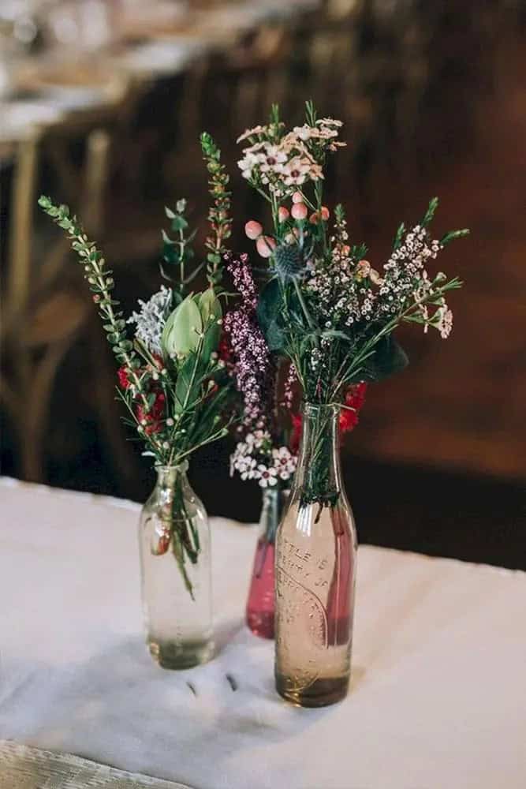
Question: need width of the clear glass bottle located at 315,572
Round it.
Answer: 0.06 m

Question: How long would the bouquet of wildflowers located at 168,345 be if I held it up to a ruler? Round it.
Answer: 0.37 m

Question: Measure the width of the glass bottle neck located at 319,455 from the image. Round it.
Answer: 0.03 m

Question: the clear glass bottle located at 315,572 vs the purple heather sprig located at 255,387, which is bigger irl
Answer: the clear glass bottle

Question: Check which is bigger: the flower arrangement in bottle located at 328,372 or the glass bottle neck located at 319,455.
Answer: the flower arrangement in bottle

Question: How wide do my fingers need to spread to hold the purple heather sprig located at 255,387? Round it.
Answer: 0.05 m

